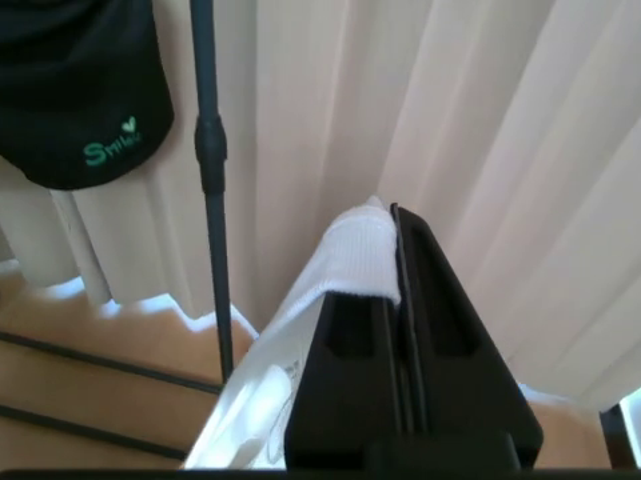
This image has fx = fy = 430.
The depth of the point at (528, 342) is 1019 mm.
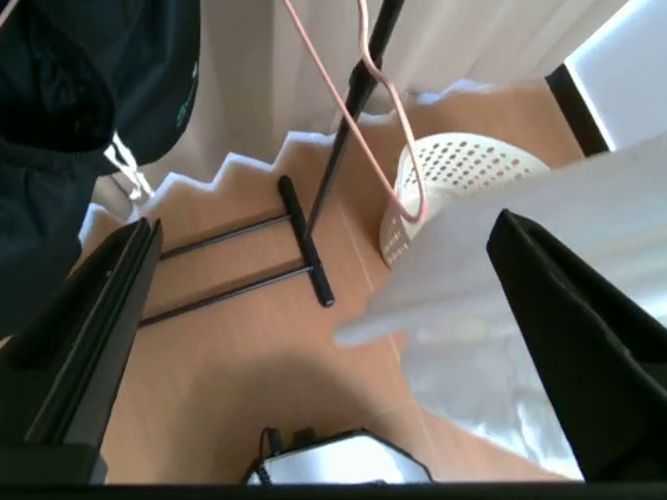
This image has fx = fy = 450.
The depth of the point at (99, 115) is 373 mm.
